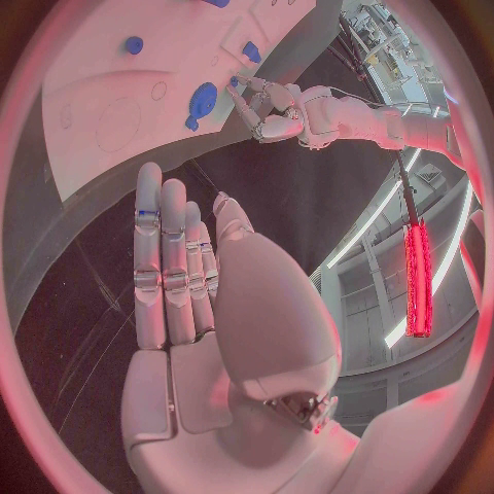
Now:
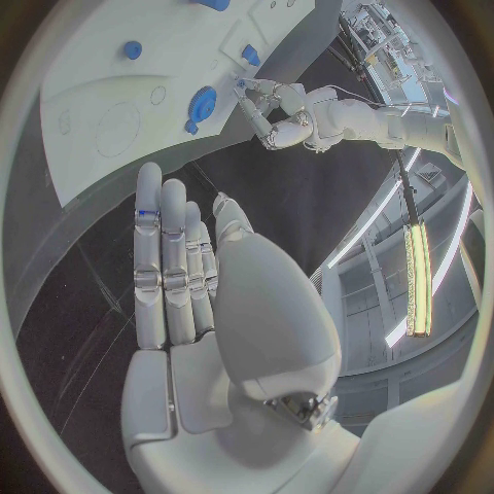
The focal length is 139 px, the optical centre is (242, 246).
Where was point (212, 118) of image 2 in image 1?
[213, 115]
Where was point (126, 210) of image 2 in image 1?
[125, 207]
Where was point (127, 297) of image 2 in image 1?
[126, 296]
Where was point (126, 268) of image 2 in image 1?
[125, 266]
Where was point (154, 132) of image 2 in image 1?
[155, 127]
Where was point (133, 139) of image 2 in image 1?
[133, 134]
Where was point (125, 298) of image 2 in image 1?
[124, 297]
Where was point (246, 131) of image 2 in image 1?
[246, 130]
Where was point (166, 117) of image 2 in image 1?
[167, 113]
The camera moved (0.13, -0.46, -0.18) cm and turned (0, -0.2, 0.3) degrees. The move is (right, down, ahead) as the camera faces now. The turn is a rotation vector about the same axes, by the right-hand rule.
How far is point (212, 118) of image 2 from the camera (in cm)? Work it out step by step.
In image 1: (213, 115)
Lens distortion: too large to triangulate
Depth by eye ≈ 27.6 cm
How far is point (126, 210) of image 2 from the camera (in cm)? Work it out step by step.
In image 1: (125, 207)
Lens distortion: too large to triangulate
Depth by eye ≈ 58.8 cm
